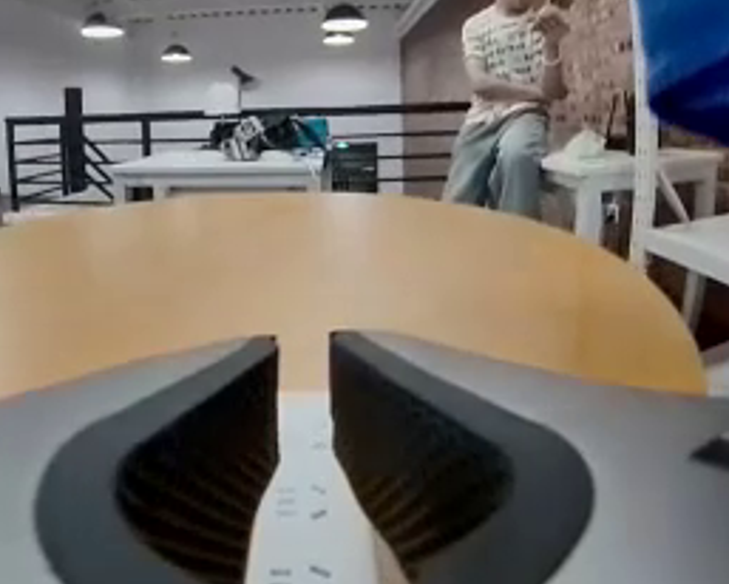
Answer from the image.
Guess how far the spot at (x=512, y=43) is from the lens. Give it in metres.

Somewhere near 1.52 meters.

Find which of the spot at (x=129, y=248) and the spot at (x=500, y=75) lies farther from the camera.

The spot at (x=500, y=75), by depth.

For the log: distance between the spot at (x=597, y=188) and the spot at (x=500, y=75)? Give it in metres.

About 0.71 meters, straight-line.

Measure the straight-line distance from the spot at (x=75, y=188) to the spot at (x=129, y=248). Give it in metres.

The distance is about 3.21 meters.

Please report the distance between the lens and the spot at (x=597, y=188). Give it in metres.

Its depth is about 1.19 meters.

